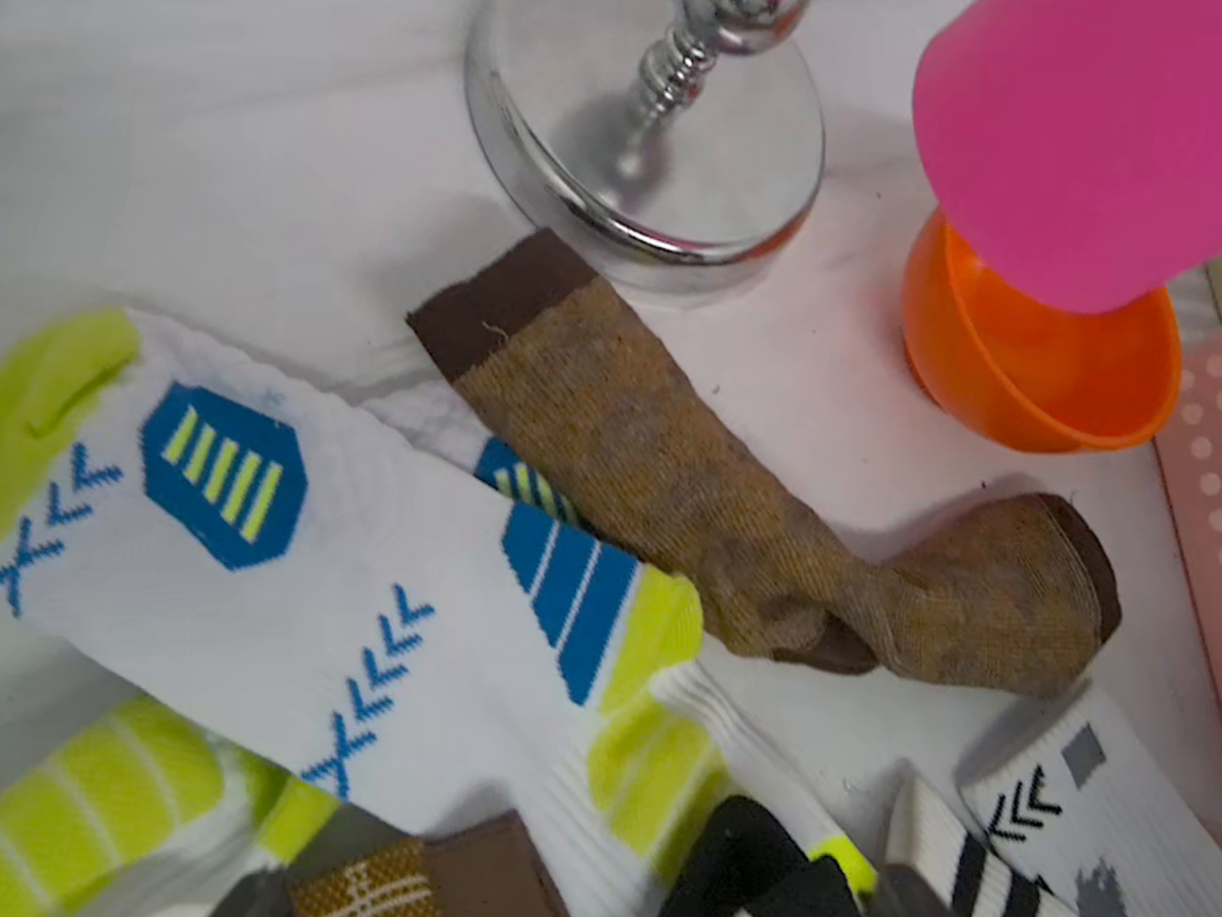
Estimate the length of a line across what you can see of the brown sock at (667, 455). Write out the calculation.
Actual span ≈ 25.9 cm
Endpoints: (409, 321), (1080, 669)
Span in the image = √((1080 - 409)² + (669 - 321)²) = 756 px
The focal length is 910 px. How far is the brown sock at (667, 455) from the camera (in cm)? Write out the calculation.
Depth = focal length × actual span / span in the image = 910 × 25.9 / 756 = 31.2 cm
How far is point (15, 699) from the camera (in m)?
0.225
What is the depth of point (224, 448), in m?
0.241
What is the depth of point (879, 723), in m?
0.315
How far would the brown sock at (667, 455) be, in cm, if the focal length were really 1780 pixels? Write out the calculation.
Depth = focal length × actual span / span in the image = 1780 × 25.9 / 756 = 61.0 cm
